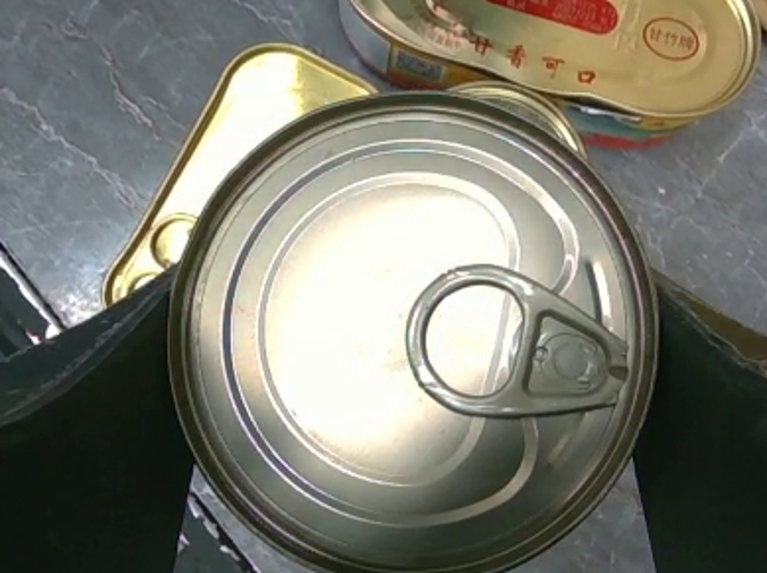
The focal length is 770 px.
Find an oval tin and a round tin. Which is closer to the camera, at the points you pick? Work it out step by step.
Oval tin: pixel (551, 6), depth ≈ 26.2 cm
Round tin: pixel (353, 292), depth ≈ 11.6 cm
Compare the depths: 11.6 < 26.2
Closer to the camera: round tin
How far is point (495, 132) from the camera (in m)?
0.123
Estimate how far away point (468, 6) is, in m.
0.258
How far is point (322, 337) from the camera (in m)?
0.115
